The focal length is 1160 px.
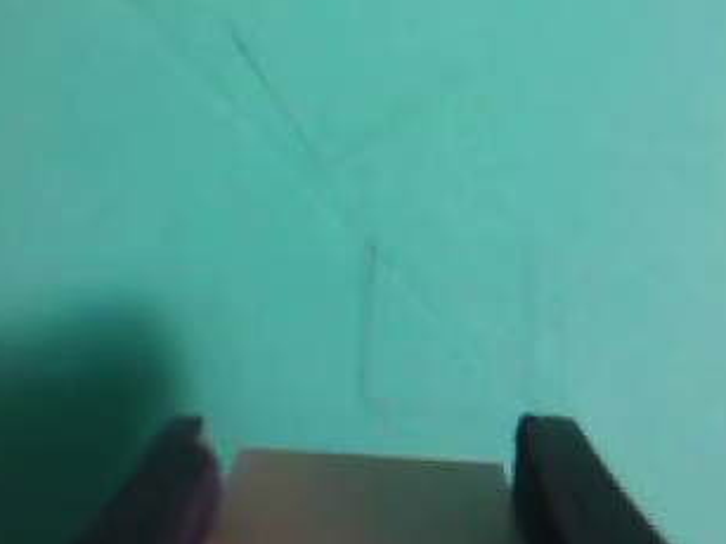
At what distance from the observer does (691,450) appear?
21.2cm

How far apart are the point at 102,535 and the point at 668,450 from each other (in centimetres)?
14.0

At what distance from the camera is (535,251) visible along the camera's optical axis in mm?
212

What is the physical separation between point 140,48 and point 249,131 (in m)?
0.026

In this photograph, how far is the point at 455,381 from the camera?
8.43 inches

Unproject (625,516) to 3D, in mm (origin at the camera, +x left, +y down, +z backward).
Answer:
(-22, 20, -99)

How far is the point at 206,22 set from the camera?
0.692 ft

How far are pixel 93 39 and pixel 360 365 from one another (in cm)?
7.8

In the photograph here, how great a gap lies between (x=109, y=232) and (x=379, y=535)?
0.126 metres

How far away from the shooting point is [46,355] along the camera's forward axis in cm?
22.0

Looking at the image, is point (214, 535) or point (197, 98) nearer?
point (214, 535)

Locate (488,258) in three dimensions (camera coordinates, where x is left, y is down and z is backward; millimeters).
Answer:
(-23, -2, -212)

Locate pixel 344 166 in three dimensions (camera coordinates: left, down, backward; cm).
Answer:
(0.3, -1.9, -21.0)

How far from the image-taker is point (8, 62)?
0.215 meters

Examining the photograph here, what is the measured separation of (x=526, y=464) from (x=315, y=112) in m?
0.114

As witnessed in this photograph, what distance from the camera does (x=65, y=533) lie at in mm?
222

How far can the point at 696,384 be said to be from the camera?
0.211 meters

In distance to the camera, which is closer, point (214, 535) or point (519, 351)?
point (214, 535)

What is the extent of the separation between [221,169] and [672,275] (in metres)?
0.084

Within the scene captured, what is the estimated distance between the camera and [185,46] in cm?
21.2
